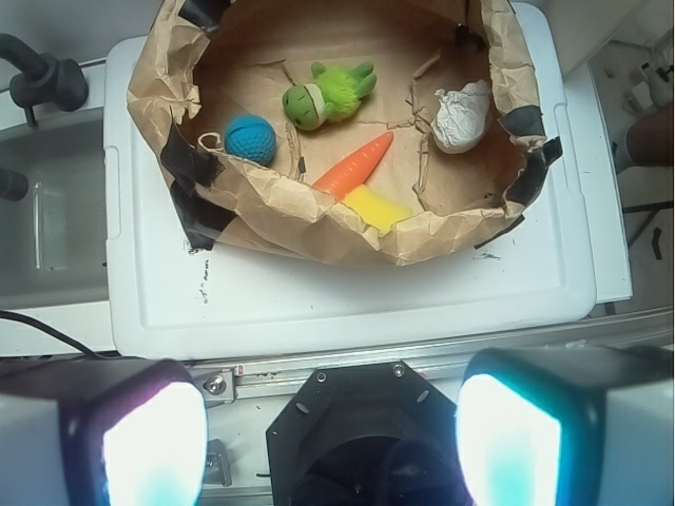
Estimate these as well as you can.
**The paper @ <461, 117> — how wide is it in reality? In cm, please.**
3.6 cm

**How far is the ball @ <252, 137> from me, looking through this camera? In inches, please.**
10.6 in

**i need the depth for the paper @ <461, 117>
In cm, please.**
25.4 cm

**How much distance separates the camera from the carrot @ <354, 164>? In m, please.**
0.291 m

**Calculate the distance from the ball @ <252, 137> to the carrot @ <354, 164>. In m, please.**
0.086 m

